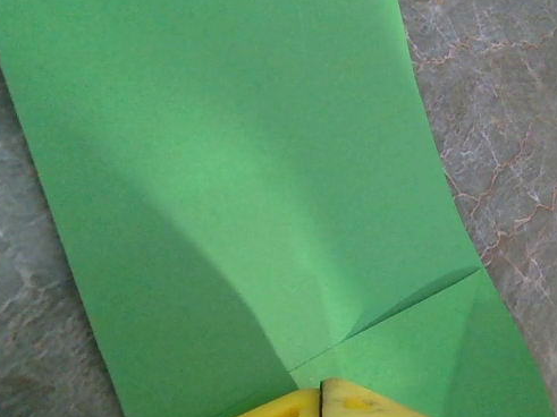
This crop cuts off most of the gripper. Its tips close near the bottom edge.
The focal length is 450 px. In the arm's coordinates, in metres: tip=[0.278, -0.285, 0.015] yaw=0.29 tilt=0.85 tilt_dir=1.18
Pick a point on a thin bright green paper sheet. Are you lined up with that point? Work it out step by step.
Thin bright green paper sheet: pixel (226, 126)
Going straight down, the gripper lands at: (319, 404)
Offset right in the image ≈ -0.023 m
Offset up in the image ≈ 0.058 m
Image right, in the arm's axes = (cos(yaw), sin(yaw)) = (cos(0.29), sin(0.29)) = (0.958, 0.286)
Image up, in the arm's axes = (-sin(yaw), cos(yaw)) = (-0.286, 0.958)
Move = offset right × image right + offset up × image up = -0.023 × (0.958, 0.286) + 0.058 × (-0.286, 0.958) = (-0.039, 0.049) m
Target = tip + move = (0.278, -0.285) + (-0.039, 0.049) = (0.239, -0.236) m
Distance to move = √((-0.039)² + 0.049²) = 0.063 m
Lined up (within 0.02 m)? 0.063 ≥ 0.02, so no
